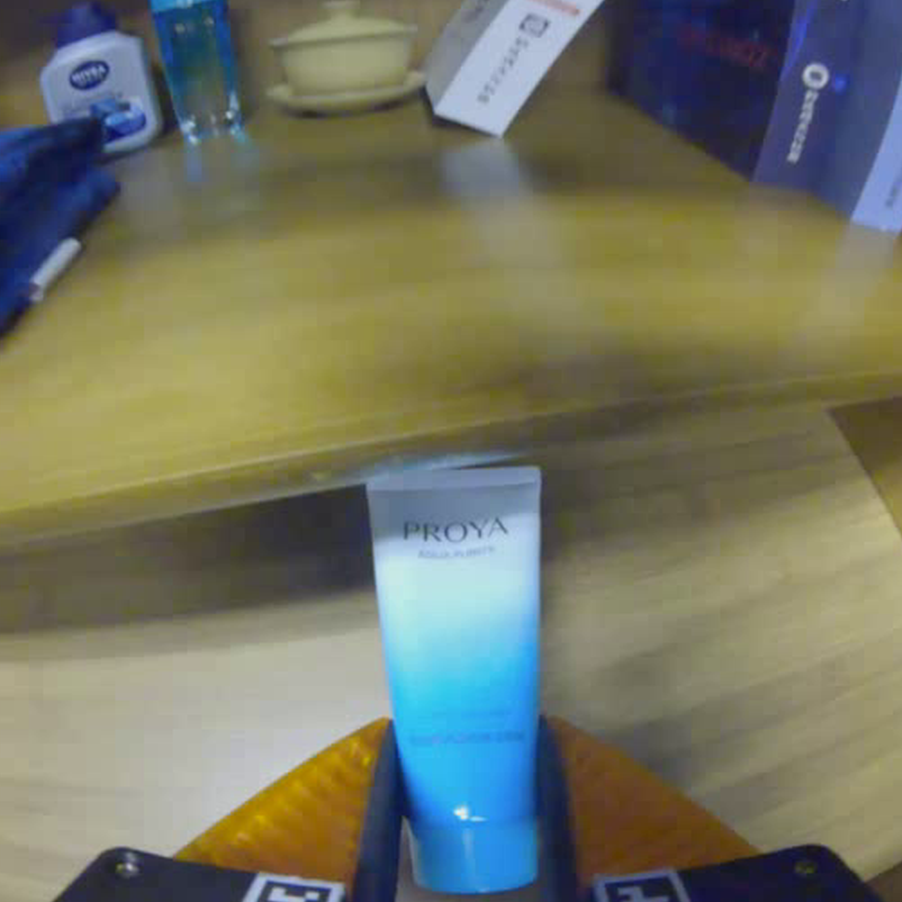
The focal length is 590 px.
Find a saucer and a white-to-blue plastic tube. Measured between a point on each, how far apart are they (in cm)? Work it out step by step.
Saucer: at (312, 103), depth: about 21.7 cm
White-to-blue plastic tube: at (456, 697), depth: about 13.0 cm
Offset across the image: about 29.1 cm
Depth offset = 21.7 - 13.0 = 8.7 cm
Total distance = sqrt(offset across the image^2 + depth offset^2) = sqrt(29.1^2 + 8.7^2) = 30.4 cm
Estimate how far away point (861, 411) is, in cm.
24.2
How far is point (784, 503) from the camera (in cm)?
24.2
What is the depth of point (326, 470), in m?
0.108
